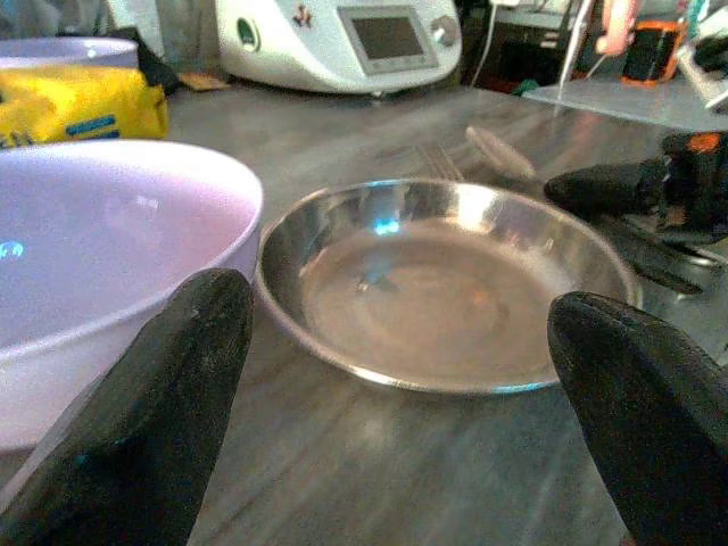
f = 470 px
Can you tell me which is farther away, the spot at (x=560, y=154) or the spot at (x=159, y=148)?
The spot at (x=560, y=154).

Is the spot at (x=536, y=118) farther from the camera than the spot at (x=83, y=402), or is it the other way around?
The spot at (x=536, y=118).

Checking: how far is the spot at (x=344, y=422) from my camera right now? No need to be exact.
156 mm.

Depth of the spot at (x=486, y=162) from the viewer? No need to be exact.
374 mm.

camera to the spot at (x=673, y=271) distance pls
No need to be exact.
246 mm.

What distance is there between the spot at (x=536, y=118) and the spot at (x=159, y=148)? No need to be exact.
434 mm.

